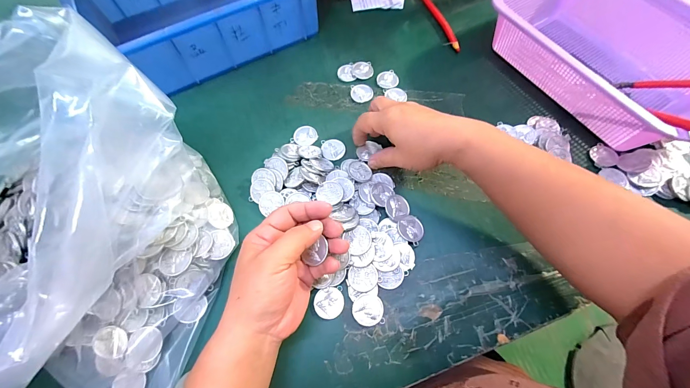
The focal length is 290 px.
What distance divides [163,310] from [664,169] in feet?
1.815

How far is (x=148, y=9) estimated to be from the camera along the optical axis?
18.14 inches

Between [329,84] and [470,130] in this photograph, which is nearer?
[470,130]

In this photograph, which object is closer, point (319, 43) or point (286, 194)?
point (286, 194)

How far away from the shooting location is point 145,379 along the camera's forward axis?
0.261 m

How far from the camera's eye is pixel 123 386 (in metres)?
0.257

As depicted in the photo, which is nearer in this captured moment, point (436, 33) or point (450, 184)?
point (450, 184)

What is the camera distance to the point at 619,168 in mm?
334

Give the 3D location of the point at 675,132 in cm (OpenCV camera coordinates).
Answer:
(31.2, -5.8, 27.4)

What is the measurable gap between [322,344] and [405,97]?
30.8 cm

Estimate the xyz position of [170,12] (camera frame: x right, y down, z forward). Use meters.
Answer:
(-0.288, -0.300, 0.480)

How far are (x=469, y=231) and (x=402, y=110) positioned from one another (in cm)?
14.9

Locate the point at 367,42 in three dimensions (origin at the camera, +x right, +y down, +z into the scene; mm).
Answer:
(32, -222, 424)

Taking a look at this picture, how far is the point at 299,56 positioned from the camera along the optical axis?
0.421 metres

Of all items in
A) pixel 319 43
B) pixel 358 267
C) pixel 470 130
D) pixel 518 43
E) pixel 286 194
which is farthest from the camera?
pixel 319 43

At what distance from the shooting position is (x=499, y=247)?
309 millimetres

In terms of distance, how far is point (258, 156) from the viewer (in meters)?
0.353

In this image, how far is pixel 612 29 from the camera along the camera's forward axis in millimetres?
392

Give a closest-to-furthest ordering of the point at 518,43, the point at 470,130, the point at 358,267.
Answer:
the point at 470,130 < the point at 358,267 < the point at 518,43

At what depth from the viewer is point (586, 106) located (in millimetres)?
336

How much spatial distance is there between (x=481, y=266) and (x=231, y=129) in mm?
332

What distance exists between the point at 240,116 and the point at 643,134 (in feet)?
1.485

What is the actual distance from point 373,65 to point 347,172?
0.179 meters
